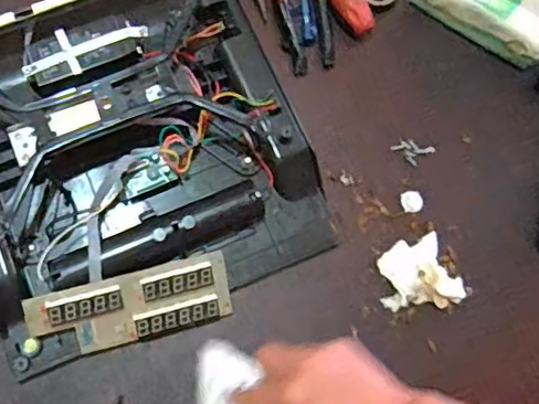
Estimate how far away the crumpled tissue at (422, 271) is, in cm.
59.6
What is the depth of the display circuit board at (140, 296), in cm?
56.5
